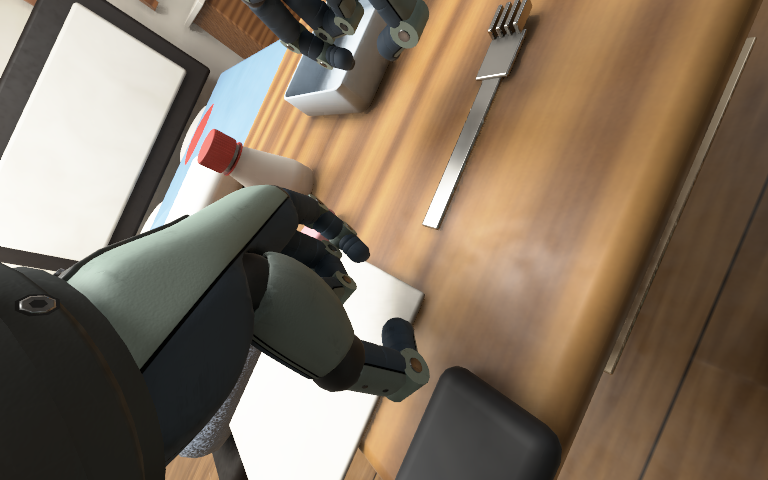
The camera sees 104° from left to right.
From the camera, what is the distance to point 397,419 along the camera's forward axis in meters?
0.156

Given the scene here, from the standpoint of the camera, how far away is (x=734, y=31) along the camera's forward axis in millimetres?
116

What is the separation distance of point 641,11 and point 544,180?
0.087m

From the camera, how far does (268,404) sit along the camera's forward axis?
227 mm

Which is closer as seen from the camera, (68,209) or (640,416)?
(640,416)

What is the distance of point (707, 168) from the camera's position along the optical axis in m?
0.693

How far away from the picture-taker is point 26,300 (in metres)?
0.039

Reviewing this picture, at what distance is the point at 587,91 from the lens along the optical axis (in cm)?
14.2

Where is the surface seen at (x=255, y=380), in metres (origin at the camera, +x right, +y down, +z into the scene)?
(-0.107, 0.117, 0.249)

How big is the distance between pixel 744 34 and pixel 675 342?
0.772 metres

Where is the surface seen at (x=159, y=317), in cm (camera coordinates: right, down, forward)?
(-4.0, 1.4, 5.3)

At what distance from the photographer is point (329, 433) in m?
0.178

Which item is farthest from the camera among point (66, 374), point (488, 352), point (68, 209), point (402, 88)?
point (68, 209)

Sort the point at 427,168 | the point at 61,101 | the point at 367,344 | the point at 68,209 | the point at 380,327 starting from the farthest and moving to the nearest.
the point at 68,209, the point at 61,101, the point at 427,168, the point at 380,327, the point at 367,344

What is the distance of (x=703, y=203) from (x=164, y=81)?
9.831 ft

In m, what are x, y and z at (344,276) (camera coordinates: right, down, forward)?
(-0.018, 0.017, 0.138)

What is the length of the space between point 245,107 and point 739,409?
1596 millimetres

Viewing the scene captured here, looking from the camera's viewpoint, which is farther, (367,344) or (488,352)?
(488,352)

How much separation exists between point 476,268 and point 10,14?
3.417 meters

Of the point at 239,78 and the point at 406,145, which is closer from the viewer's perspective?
the point at 406,145

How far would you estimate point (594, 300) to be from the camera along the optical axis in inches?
4.57

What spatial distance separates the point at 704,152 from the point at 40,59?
3.145 meters

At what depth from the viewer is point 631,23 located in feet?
0.453
